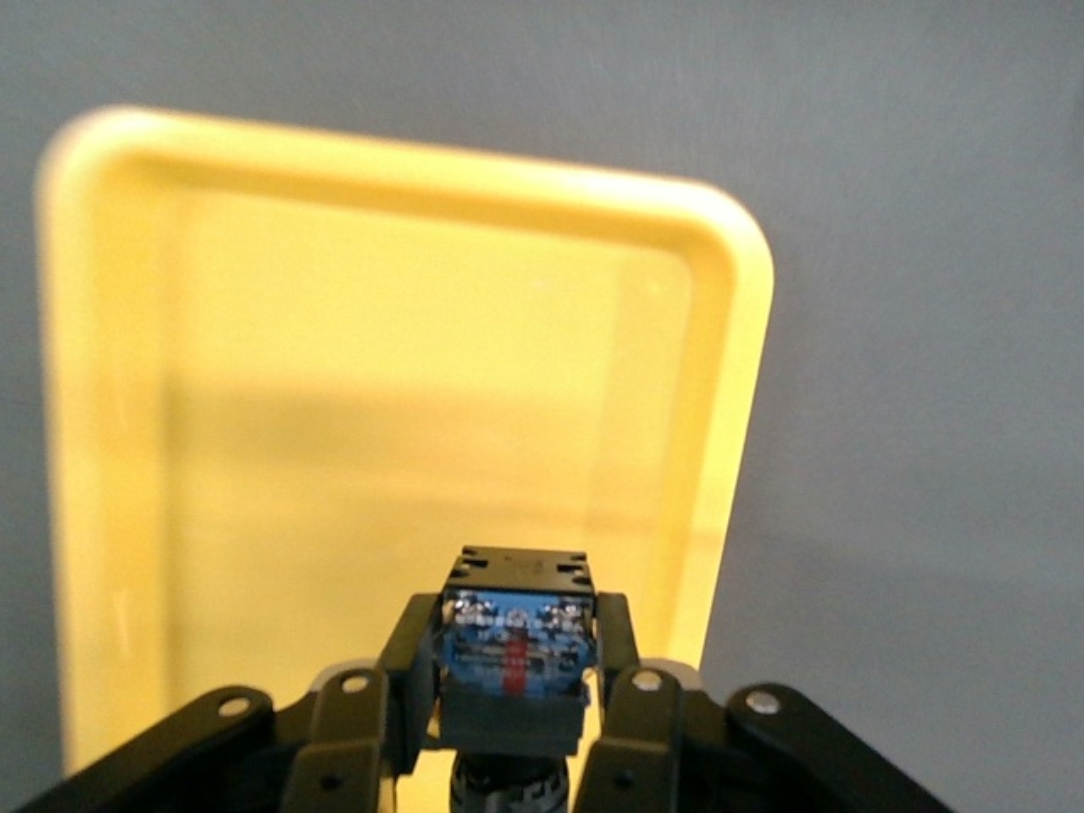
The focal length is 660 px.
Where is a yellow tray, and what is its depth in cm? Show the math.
Position in the image: (348, 359)
Edge pixels: (50, 441), (749, 408)
Span in pixels = sqrt((749 - 50)^2 + (441 - 408)^2) = 700 px
Actual span ≈ 27.4 cm
Depth = focal length * actual span / span in pixels = 660 * 27.4 / 700 = 25.8 cm
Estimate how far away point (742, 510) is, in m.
0.29
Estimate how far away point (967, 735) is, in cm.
32.0
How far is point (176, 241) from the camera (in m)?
0.27
